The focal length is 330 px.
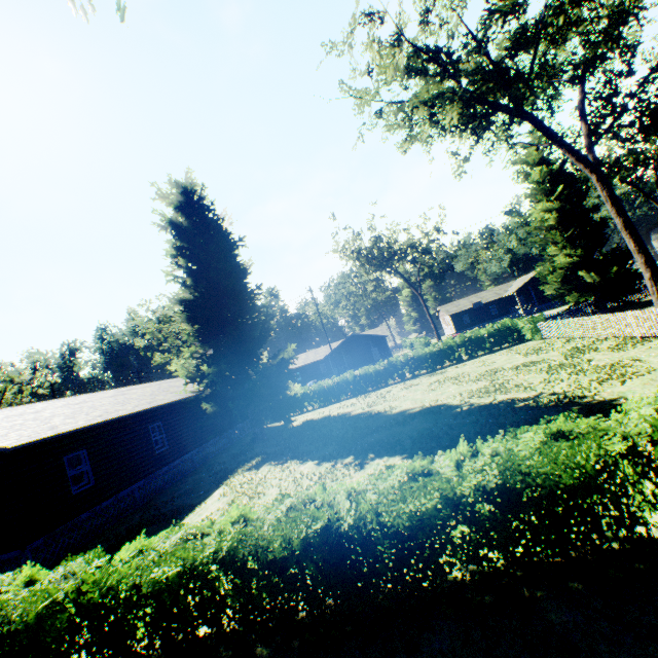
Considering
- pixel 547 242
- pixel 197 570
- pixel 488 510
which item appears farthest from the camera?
pixel 547 242

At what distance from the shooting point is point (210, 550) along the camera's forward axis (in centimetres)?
499

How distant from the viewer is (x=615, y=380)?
440 inches

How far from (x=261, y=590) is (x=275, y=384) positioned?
18.4 meters

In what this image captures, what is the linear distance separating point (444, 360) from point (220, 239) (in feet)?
69.9

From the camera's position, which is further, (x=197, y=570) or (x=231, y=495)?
(x=231, y=495)

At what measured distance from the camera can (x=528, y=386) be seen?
14.0 metres

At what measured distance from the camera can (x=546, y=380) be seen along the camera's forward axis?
45.8ft

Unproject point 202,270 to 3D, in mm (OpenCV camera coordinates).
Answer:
(-8762, -4009, 22703)

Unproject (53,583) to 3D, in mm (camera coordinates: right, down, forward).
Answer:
(-4523, 4184, 5410)

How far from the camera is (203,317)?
906 inches

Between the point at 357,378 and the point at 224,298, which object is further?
the point at 357,378

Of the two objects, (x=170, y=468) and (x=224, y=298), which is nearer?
(x=170, y=468)

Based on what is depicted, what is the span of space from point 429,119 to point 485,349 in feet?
59.8

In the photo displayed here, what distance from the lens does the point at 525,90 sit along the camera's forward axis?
48.7 ft

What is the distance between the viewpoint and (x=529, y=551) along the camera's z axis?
4215mm

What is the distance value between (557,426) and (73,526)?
17.1m

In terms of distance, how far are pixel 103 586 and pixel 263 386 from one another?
17038mm

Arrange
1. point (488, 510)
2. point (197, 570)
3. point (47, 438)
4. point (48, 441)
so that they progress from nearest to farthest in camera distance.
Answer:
point (488, 510), point (197, 570), point (47, 438), point (48, 441)

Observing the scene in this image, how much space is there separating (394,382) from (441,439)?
59.6 ft

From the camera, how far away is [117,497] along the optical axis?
15.1 meters

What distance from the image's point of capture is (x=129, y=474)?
16.2 m

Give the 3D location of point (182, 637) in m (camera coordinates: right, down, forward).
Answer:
(-2.13, 4.49, 4.78)
